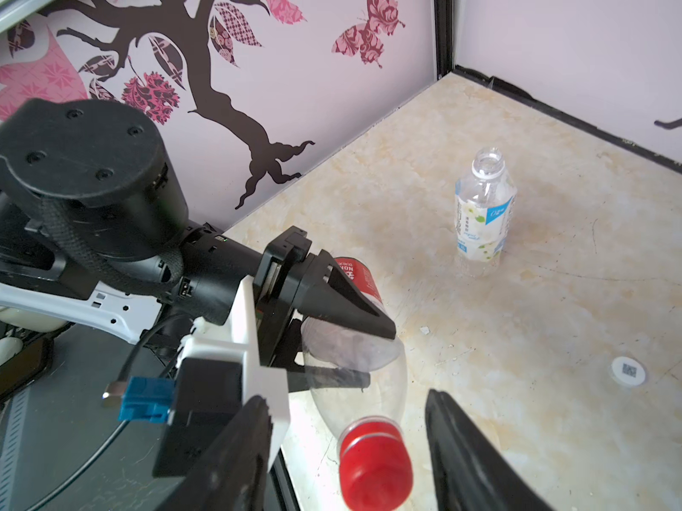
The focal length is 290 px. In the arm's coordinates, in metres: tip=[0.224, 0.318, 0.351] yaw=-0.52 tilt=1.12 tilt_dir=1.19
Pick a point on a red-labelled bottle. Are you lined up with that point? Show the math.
Red-labelled bottle: at (365, 433)
Spot straight below the gripper: (376, 426)
Offset right in the picture ~ -0.005 m
Offset up in the picture ~ -0.003 m
Picture right, in the arm's axes = (cos(yaw), sin(yaw)) = (cos(-0.52), sin(-0.52)) = (0.868, -0.497)
Picture up, in the arm's axes = (-sin(yaw), cos(yaw)) = (0.497, 0.868)
Move = offset right * picture right + offset up * picture up = -0.005 * (0.868, -0.497) + (-0.003) * (0.497, 0.868) = (-0.006, 0.000) m
New position = tip + move = (0.224, 0.318) + (-0.006, 0.000) = (0.218, 0.318) m
Distance to move = sqrt((-0.006)**2 + 0.000**2) = 0.006 m
Lined up (within 0.02 m)? 0.006 < 0.02, so yes
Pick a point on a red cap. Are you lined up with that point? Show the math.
Red cap: at (376, 465)
Spot straight below the gripper: (376, 426)
Offset right in the picture ~ 0.000 m
Offset up in the picture ~ -0.014 m
Picture right, in the arm's axes = (cos(yaw), sin(yaw)) = (cos(-0.52), sin(-0.52)) = (0.868, -0.497)
Picture up, in the arm's axes = (-sin(yaw), cos(yaw)) = (0.497, 0.868)
Move = offset right * picture right + offset up * picture up = 0.000 * (0.868, -0.497) + (-0.014) * (0.497, 0.868) = (-0.007, -0.012) m
New position = tip + move = (0.224, 0.318) + (-0.007, -0.012) = (0.217, 0.306) m
Distance to move = sqrt((-0.007)**2 + (-0.012)**2) = 0.014 m
Lined up (within 0.02 m)? 0.014 < 0.02, so yes
